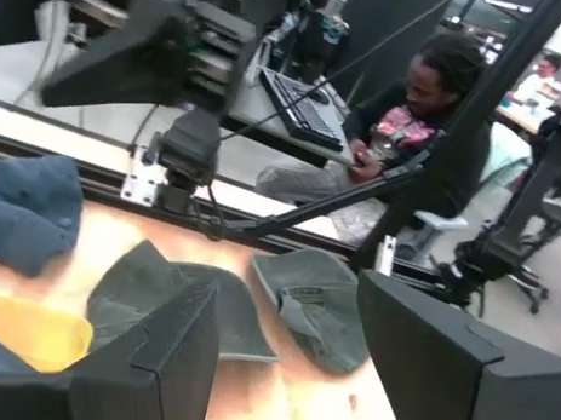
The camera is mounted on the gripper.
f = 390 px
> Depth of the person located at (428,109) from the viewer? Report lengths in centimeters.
144.0
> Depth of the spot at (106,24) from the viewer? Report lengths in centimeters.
22.5
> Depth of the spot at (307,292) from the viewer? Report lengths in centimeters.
60.6
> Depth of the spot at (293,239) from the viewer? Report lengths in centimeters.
73.6
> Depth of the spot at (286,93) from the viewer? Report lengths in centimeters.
121.9
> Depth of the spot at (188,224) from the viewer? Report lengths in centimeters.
63.4
